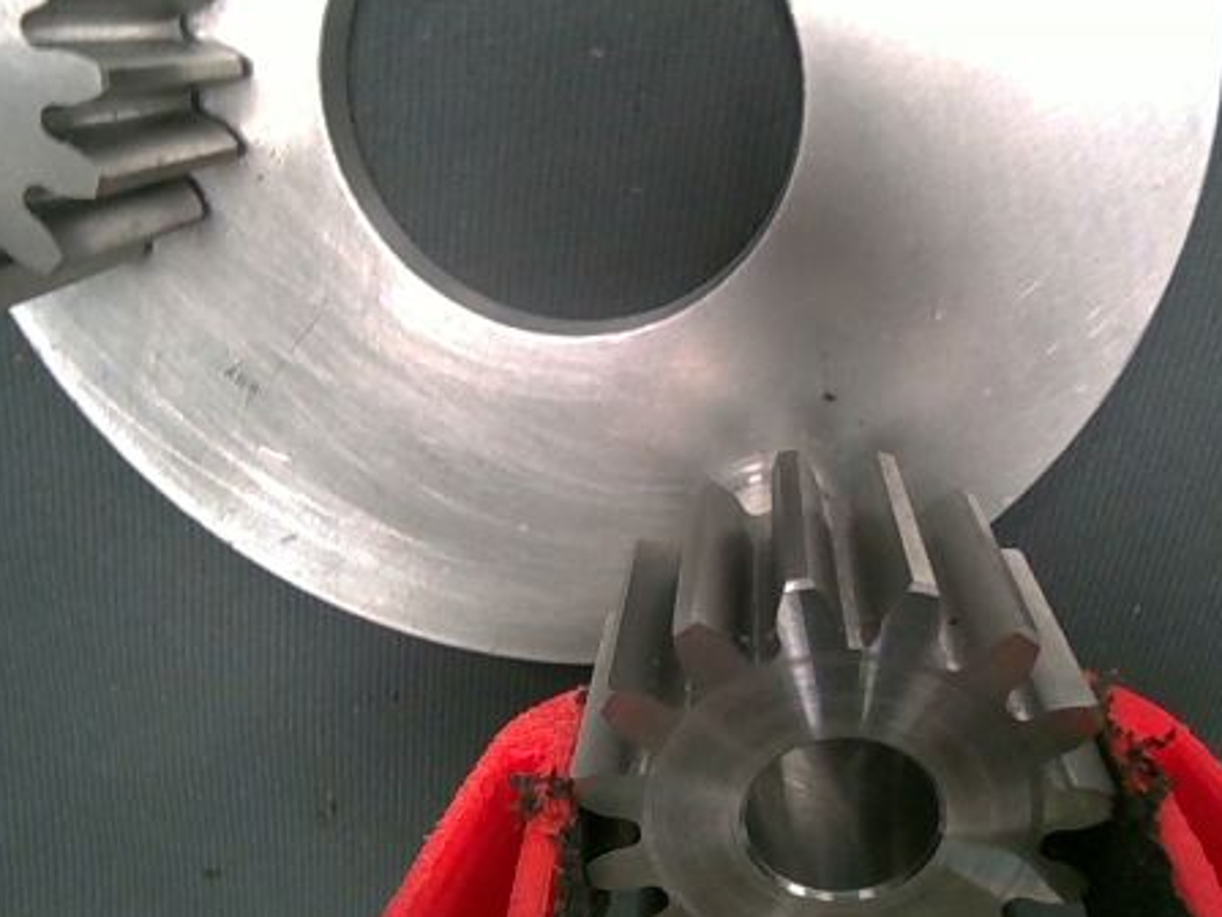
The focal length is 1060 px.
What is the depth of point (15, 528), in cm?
13.8
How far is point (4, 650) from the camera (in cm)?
14.5
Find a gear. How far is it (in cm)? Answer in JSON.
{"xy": [841, 730], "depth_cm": 7.7}
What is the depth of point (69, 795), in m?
0.155
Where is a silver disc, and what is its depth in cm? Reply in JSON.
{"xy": [445, 462], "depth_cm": 12.8}
